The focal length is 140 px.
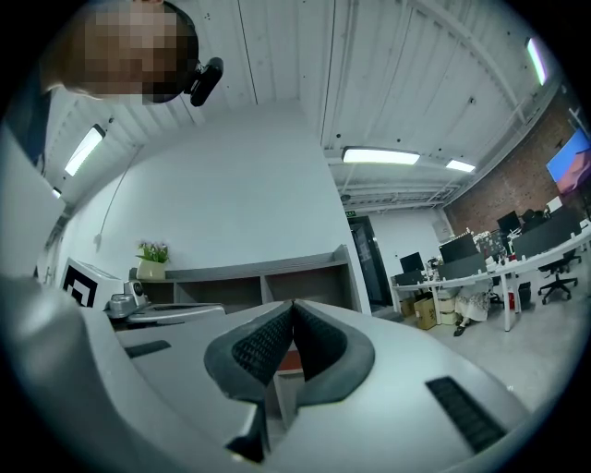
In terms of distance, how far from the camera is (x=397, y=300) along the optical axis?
2.677 metres

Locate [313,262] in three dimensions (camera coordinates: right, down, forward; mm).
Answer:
(63, 111, 513)

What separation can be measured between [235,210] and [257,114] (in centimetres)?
102.6

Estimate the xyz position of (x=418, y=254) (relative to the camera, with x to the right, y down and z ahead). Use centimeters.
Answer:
(240.1, 41.9, 220.6)

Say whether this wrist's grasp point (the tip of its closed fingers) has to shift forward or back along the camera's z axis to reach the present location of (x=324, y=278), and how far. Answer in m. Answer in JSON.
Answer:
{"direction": "forward", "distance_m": 0.393}

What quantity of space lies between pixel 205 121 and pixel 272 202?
1.323 m

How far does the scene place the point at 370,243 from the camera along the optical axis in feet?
11.658

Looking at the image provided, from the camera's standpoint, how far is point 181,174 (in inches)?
28.58

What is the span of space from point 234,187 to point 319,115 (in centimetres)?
146.4

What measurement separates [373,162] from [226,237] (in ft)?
6.081

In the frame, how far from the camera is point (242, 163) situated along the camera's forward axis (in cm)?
72.8

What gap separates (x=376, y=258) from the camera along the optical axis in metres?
3.347

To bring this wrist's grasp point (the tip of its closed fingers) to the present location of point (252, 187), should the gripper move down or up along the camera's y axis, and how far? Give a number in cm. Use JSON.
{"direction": "up", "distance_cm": 28.3}

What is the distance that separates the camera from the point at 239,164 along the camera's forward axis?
0.723m

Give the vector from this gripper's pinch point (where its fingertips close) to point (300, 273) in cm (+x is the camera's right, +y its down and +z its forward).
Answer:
(2.1, 9.9, 40.1)

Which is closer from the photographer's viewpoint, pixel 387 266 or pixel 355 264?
pixel 355 264

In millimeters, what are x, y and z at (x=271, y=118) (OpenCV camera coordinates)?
(-210, -936, 939)

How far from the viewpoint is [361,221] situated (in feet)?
12.759

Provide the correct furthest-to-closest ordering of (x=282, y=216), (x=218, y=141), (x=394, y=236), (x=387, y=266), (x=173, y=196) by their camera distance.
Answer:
(x=394, y=236) > (x=387, y=266) > (x=218, y=141) > (x=173, y=196) > (x=282, y=216)

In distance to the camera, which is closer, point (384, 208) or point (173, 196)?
point (173, 196)

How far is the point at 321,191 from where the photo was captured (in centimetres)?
64.5

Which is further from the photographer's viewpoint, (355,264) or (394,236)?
(394,236)

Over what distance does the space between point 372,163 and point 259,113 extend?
2.022m

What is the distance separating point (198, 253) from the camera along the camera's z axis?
0.532 metres

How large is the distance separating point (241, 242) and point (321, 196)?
0.414m

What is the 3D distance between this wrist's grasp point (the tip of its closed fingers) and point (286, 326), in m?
0.022

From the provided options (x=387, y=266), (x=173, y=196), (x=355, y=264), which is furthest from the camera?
(x=387, y=266)
